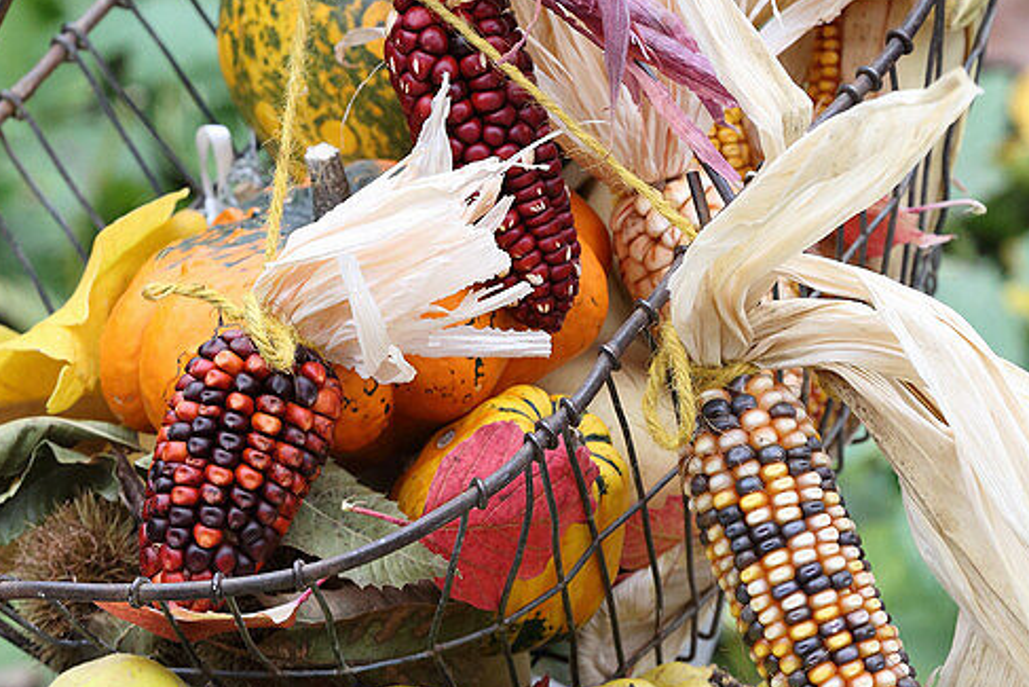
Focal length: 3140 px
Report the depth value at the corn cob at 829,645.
39.3 inches.
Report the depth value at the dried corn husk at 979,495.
39.0 inches.
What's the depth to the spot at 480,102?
40.3 inches.
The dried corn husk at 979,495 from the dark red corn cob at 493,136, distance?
7.7 inches.
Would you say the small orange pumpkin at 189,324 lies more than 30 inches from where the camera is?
Yes.
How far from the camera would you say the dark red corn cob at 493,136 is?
40.4 inches.
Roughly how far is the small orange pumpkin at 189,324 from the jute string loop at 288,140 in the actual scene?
5.0 inches.
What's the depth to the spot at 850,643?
39.3 inches.
